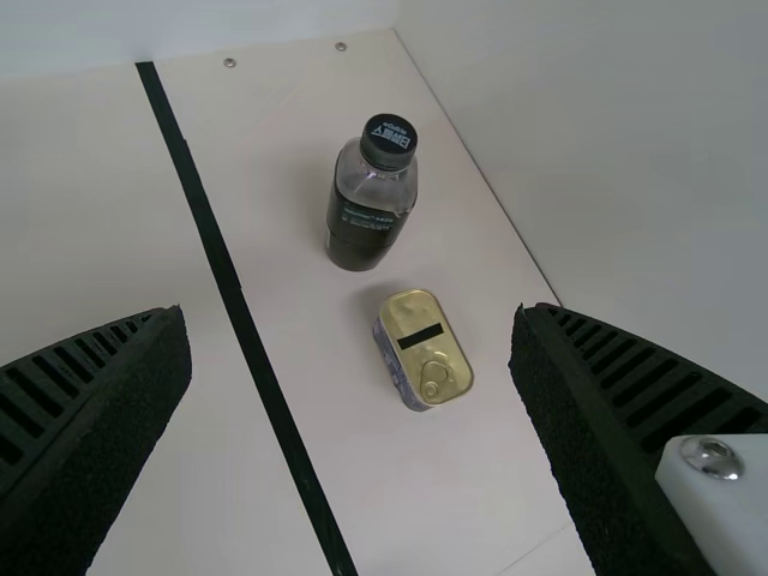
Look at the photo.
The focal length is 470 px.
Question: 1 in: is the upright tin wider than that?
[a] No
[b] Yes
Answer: b

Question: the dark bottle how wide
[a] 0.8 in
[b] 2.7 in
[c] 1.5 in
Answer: b

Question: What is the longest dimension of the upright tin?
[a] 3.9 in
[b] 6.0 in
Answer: a

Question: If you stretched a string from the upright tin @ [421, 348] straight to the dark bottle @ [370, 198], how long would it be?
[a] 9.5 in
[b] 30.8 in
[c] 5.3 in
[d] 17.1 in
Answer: c

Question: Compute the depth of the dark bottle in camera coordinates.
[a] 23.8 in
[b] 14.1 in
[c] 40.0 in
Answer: b

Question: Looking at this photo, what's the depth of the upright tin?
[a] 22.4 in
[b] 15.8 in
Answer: b

